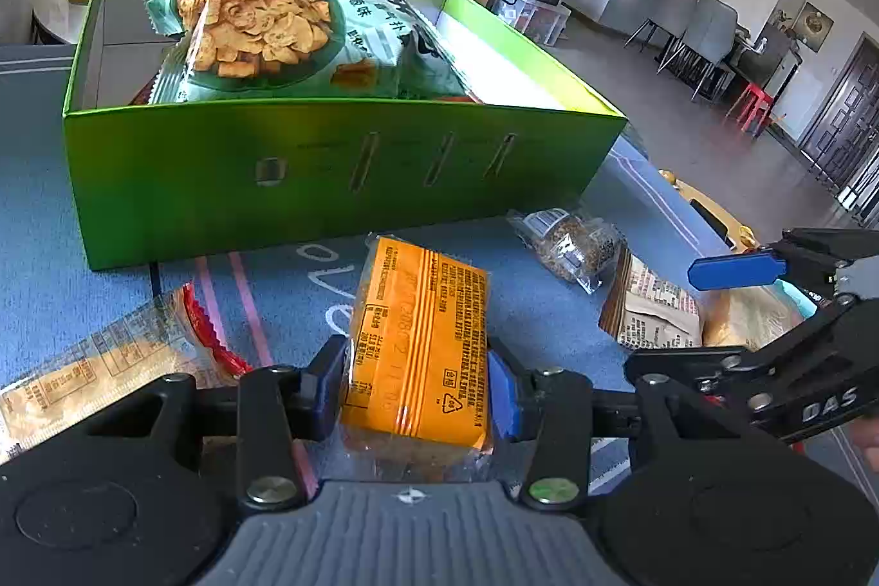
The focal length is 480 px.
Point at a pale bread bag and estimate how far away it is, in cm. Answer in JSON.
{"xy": [746, 315], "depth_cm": 22.0}
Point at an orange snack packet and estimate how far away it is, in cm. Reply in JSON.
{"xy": [419, 341], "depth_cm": 13.3}
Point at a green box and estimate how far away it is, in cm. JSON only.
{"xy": [322, 173], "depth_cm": 17.9}
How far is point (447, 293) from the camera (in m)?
0.149
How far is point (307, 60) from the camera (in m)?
0.162
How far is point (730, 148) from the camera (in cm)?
289.9
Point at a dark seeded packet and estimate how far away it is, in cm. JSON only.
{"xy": [573, 244], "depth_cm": 22.9}
